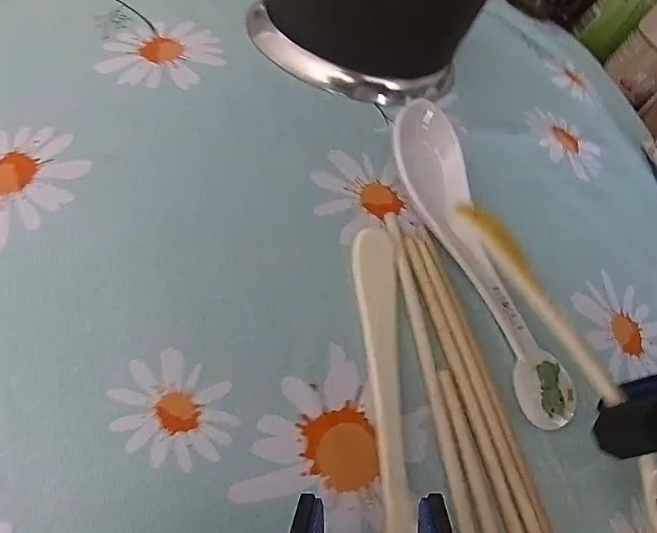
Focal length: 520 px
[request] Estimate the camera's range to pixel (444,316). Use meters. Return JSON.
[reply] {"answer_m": 0.190}
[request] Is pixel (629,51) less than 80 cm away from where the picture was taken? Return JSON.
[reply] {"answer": true}
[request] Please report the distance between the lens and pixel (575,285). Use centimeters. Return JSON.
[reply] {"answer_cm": 22.5}
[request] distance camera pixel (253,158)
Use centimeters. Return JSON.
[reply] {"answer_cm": 20.8}
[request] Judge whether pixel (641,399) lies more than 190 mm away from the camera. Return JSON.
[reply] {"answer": false}
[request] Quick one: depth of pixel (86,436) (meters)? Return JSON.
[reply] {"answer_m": 0.133}
